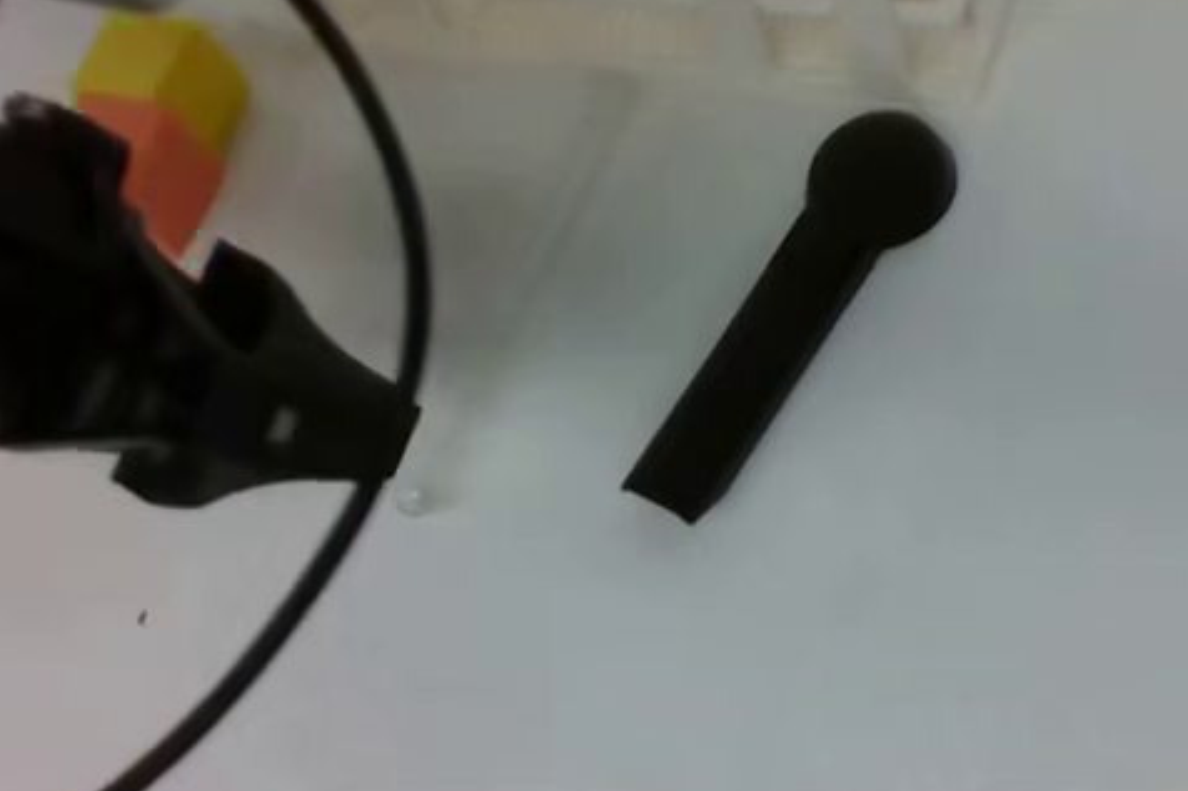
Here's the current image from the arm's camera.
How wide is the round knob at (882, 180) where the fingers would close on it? About 4.2 centimetres.
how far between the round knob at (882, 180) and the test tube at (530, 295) About 11.1 centimetres.
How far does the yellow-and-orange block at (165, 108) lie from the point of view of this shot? About 46.2 centimetres.
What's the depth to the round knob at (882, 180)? About 43.7 centimetres.
